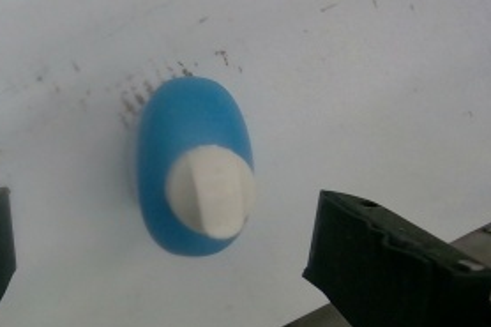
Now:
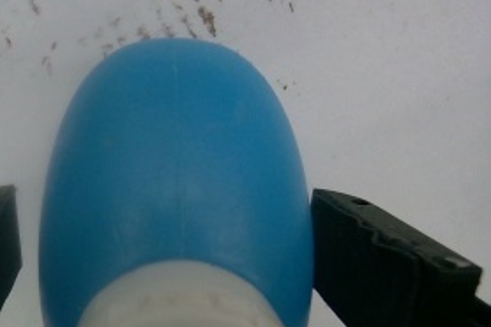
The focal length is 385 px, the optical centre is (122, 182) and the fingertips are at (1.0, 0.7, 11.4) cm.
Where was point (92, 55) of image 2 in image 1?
[114, 98]
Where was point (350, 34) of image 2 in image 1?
[277, 86]
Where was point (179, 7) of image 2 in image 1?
[170, 69]
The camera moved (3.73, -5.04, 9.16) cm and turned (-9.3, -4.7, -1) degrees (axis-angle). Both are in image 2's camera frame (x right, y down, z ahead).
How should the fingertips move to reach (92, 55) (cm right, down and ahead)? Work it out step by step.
In image 1: (114, 98)
Lens distortion: small
Corrected for the turn = (114, 98) rotated by (9.3, 4.7, 1) degrees = (148, 29)
Shift in x = 148 − 92 = 56 px
Pixels from centre = 148 − 122 = 26 px
Depth = (focal length × move right − pixels from centre × move ahead) / shift = (385 × 3.73 − 26 × 9.16) / 56 = (1436.05 − 238.16) / 56 = 1197.89 / 56 = 21.4 cm
Right of the camera = (x − centre x) × depth / focal length = (92 − 122) × 21.4 / 385 = -1.7 cm
Down from the camera = (y − centre y) × depth / focal length = (55 − 182) × 21.4 / 385 = -7.1 cm
Offset = (right, down, depth) − fingertips = (-1.7, -7.1, 21.4) − (1.0, 0.7, 11.4) = (-2.7, -7.8, 10.0) cm
Between the fingers? no
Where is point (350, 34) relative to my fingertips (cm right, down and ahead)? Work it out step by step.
In image 1: (277, 86)
Lens distortion: small
Corrected for the turn = (277, 86) rotated by (9.3, 4.7, 1) degrees = (328, 14)
Shift in x = 328 − 350 = -22 px
Pixels from centre = 328 − 122 = 206 px
Depth = (focal length × move right − pixels from centre × move ahead) / shift = (385 × 3.73 − 206 × 9.16) / (-22) = (1436.05 − 1886.96) / (-22) = -450.91 / (-22) = 20.5 cm
Right of the camera ≈ 12.3 cm
Down from the camera ≈ -8.0 cm
Offset = (right, down, depth) − fingertips = (12.3, -8.0, 20.5) − (1.0, 0.7, 11.4) = (11.3, -8.7, 9.1) cm
Between the fingers? no
